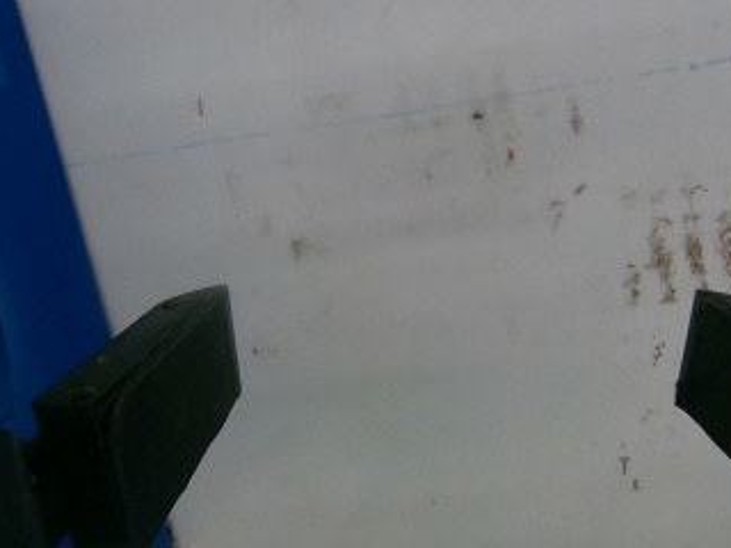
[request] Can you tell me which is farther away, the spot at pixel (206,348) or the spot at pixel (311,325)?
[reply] The spot at pixel (311,325)
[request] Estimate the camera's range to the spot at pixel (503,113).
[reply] About 16.0 centimeters
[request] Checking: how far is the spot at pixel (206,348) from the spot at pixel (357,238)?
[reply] About 9.5 centimeters
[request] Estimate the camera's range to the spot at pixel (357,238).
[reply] About 17.6 centimeters
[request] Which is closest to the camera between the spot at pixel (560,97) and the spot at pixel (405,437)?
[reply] The spot at pixel (560,97)
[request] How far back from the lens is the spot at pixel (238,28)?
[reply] About 16.8 centimeters
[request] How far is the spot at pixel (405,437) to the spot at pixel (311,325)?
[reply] About 5.6 centimeters
